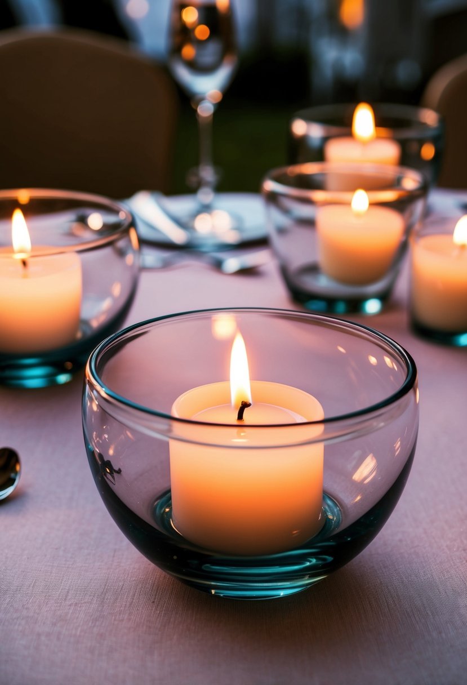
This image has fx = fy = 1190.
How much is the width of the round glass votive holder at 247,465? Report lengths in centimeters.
11.5 cm
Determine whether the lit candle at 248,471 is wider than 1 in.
Yes
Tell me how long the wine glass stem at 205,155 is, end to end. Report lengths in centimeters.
7.7 cm
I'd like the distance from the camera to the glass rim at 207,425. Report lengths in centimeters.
38.1 cm
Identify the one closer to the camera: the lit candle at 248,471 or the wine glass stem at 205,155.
The lit candle
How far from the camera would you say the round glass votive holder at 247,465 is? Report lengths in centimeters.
40.1 cm
